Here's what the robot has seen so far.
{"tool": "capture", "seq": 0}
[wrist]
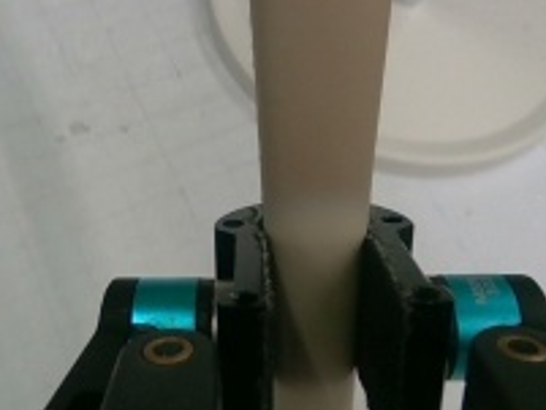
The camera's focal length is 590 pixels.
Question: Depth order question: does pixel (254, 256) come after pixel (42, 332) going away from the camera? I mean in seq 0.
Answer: no

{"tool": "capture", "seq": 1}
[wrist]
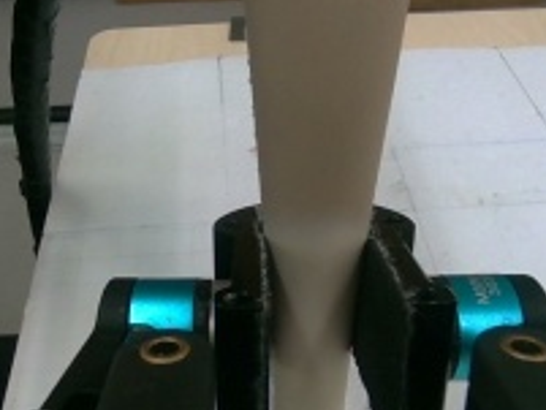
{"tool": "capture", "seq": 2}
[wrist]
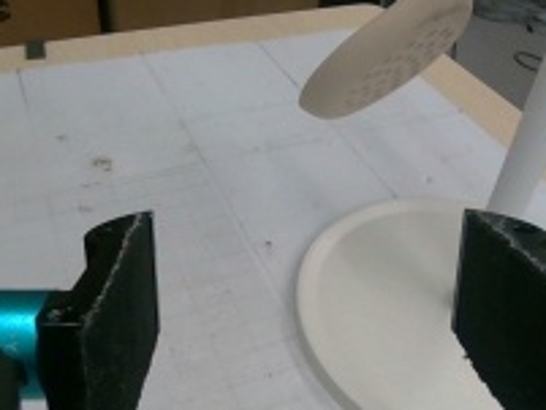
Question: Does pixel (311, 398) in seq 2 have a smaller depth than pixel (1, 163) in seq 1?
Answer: yes

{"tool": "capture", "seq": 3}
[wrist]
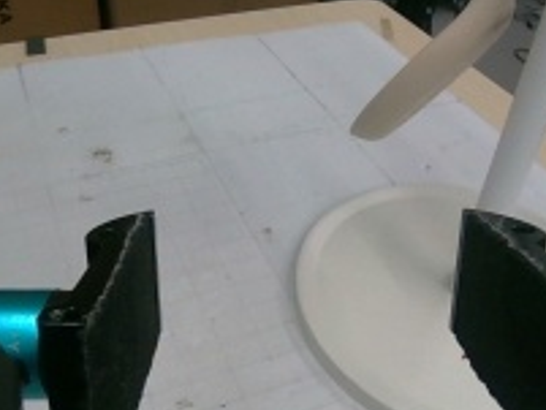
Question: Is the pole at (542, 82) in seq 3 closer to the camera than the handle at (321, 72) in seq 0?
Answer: no

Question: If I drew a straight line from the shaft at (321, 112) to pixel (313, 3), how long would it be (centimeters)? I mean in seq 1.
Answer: 1.3

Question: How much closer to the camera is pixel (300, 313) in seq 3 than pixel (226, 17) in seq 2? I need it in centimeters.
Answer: 179.8

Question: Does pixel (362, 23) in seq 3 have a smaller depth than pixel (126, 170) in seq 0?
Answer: no

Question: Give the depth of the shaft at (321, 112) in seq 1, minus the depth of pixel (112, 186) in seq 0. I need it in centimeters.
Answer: -18.7

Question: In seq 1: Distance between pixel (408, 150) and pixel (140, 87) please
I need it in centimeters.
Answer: 23.2

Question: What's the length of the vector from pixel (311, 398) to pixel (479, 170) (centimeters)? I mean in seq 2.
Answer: 27.1

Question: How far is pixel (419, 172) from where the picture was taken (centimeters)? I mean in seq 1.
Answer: 43.2

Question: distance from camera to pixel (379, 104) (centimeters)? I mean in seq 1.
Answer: 7.4

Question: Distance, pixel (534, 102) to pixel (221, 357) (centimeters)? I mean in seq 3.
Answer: 20.5

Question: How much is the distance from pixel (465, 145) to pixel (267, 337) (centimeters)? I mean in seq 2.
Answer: 28.2

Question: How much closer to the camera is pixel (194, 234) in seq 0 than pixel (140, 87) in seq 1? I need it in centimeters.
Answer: 25.2

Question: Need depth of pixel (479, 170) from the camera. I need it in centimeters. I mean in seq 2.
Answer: 50.0

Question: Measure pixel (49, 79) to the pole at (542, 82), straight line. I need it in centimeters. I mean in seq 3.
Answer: 45.3

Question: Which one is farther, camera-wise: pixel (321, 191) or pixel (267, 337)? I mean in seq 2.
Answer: pixel (321, 191)

